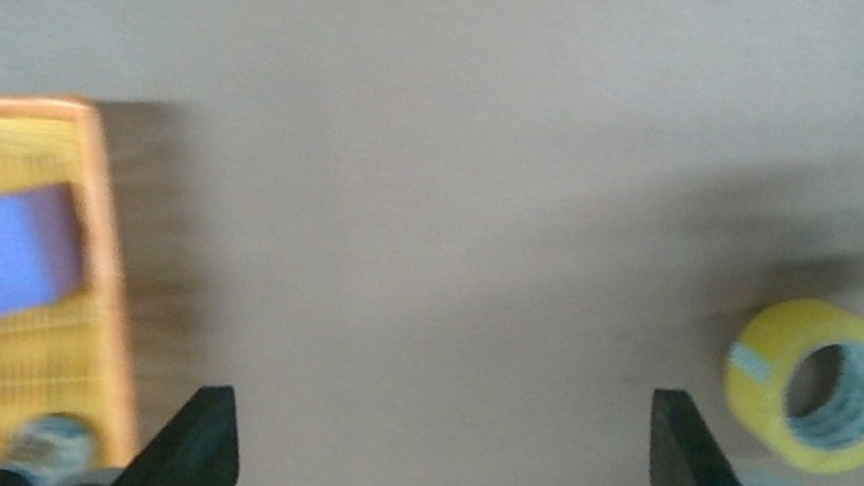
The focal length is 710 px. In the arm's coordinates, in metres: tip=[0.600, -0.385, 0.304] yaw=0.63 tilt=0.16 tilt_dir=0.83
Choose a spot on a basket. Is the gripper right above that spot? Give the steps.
Basket: pixel (6, 370)
Spot straight below the gripper: (400, 233)
Gap right in the picture ≈ -0.242 m
Gap up in the picture ≈ -0.072 m
Picture right, in the arm's axes = (cos(yaw), sin(yaw)) = (cos(0.63), sin(0.63)) = (0.808, 0.589)
Picture up, in the arm's axes = (-sin(yaw), cos(yaw)) = (-0.589, 0.808)
Move = gap right * picture right + gap up * picture up = -0.242 * (0.808, 0.589) + (-0.072) * (-0.589, 0.808) = (-0.153, -0.201) m
Goal = tip + move = (0.600, -0.385) + (-0.153, -0.201) = (0.447, -0.586) m
Length of the move = sqrt((-0.153)^2 + (-0.201)^2) = 0.253 m
Lined up (within 0.02 m)? 0.253 >= 0.02, so no
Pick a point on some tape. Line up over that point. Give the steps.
Tape: pixel (855, 421)
Spot straight below the gripper: (400, 233)
Gap right in the picture ≈ 0.307 m
Gap up in the picture ≈ -0.139 m
Picture right, in the arm's axes = (cos(yaw), sin(yaw)) = (cos(0.63), sin(0.63)) = (0.808, 0.589)
Picture up, in the arm's axes = (-sin(yaw), cos(yaw)) = (-0.589, 0.808)
Move = gap right * picture right + gap up * picture up = 0.307 * (0.808, 0.589) + (-0.139) * (-0.589, 0.808) = (0.330, 0.069) m
Goal = tip + move = (0.600, -0.385) + (0.330, 0.069) = (0.930, -0.316) m
Length of the move = sqrt(0.330^2 + 0.069^2) = 0.337 m
Lined up already (within 0.02 m)? 0.337 >= 0.02, so no
